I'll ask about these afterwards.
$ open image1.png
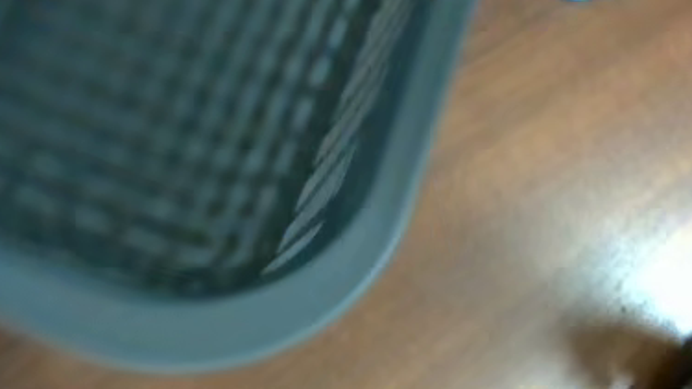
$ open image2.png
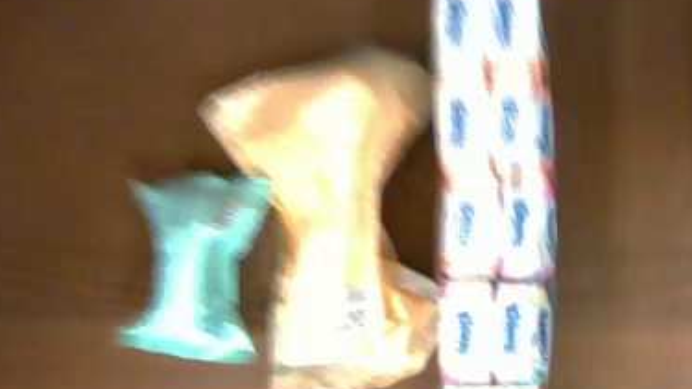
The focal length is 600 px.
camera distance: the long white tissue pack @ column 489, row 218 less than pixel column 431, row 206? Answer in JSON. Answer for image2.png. {"value": true}
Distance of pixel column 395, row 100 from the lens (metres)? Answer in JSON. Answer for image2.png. {"value_m": 0.366}
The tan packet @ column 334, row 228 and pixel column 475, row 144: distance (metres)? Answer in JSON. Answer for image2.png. {"value_m": 0.106}
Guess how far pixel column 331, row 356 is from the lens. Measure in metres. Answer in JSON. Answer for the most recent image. {"value_m": 0.389}
